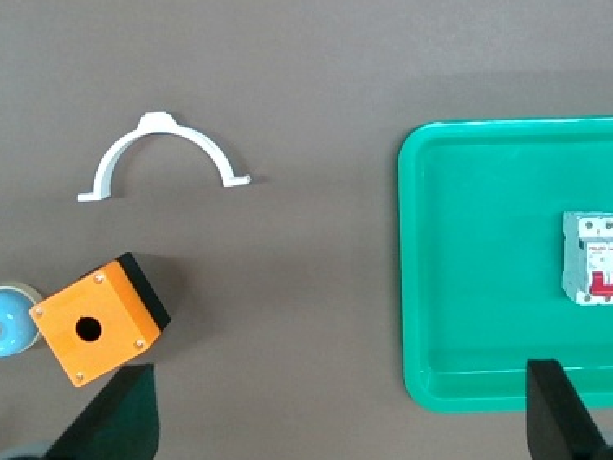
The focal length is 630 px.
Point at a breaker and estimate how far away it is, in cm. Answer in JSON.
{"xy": [594, 247], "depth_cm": 51.9}
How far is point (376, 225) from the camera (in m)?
0.578
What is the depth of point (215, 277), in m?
0.579
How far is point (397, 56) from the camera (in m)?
0.565
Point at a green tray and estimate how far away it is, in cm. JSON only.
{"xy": [488, 186], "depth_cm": 57.6}
